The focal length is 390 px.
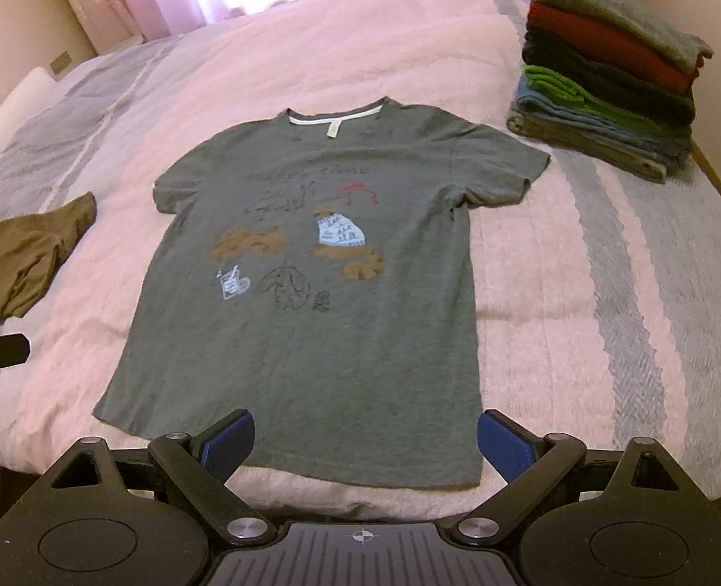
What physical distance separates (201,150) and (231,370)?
1.557ft

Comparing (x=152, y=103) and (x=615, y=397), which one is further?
(x=152, y=103)

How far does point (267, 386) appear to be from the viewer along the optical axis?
1.358ft

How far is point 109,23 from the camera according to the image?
57.53 inches

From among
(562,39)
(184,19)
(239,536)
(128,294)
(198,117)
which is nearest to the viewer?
(239,536)

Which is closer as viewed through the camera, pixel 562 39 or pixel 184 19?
pixel 562 39

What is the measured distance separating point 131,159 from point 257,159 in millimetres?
387

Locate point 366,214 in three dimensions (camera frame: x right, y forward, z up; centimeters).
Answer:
(0.8, 51.8, 10.4)

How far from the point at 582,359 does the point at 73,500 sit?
0.43 meters

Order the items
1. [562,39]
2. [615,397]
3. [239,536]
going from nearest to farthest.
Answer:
[239,536] → [615,397] → [562,39]

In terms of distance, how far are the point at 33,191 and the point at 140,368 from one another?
75.1cm

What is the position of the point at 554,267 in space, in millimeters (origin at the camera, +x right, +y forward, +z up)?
(236, 435, 33)

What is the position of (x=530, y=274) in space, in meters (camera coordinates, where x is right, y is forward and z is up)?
(0.203, 0.438, 0.023)

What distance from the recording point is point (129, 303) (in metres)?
0.53

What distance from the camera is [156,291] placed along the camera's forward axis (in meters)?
0.52

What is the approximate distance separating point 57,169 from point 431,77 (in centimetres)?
99.2

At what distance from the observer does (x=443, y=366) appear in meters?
0.40

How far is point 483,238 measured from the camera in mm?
476

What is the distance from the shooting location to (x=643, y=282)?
0.40m

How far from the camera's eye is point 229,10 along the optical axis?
61.43 inches

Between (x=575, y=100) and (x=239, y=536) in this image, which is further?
(x=575, y=100)

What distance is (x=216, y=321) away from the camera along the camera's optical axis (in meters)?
0.48

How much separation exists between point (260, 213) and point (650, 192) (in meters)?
0.61
